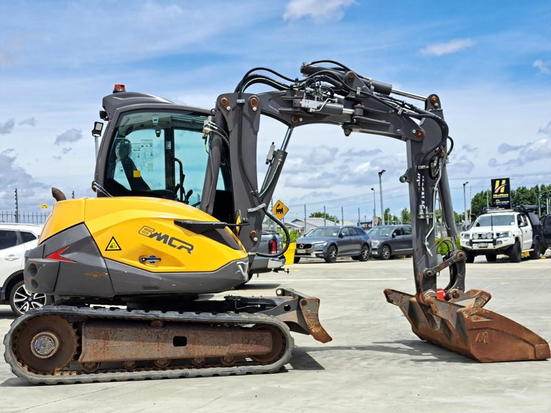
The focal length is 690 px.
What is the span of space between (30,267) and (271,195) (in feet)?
9.18

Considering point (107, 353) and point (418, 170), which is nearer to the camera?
point (107, 353)

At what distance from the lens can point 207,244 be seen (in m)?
7.23

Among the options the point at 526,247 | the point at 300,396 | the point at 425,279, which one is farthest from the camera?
the point at 526,247

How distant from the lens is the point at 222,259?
23.8 ft

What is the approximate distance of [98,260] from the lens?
23.1 ft

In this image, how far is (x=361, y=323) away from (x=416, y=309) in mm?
2577

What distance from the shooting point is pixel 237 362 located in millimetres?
7457

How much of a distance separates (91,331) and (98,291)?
0.41 m

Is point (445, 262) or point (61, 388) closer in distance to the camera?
point (61, 388)

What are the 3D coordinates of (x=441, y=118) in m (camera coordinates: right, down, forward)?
(2.09, -1.11, 8.74)

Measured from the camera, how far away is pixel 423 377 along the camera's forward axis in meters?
7.11

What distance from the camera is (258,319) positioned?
23.7 ft

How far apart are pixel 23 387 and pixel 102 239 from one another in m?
1.64

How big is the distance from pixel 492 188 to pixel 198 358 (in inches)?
1757

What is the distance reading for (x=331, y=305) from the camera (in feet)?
45.7

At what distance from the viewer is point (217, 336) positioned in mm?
7266

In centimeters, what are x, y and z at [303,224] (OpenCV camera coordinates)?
(221, 144, 5469)

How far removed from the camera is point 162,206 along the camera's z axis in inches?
286

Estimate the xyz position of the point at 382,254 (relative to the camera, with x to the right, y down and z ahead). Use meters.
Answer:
(5.04, 2.25, 32.56)

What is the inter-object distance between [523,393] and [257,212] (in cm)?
342

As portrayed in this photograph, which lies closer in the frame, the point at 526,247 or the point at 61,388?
the point at 61,388

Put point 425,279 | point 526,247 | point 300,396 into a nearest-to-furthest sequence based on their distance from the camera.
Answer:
point 300,396, point 425,279, point 526,247
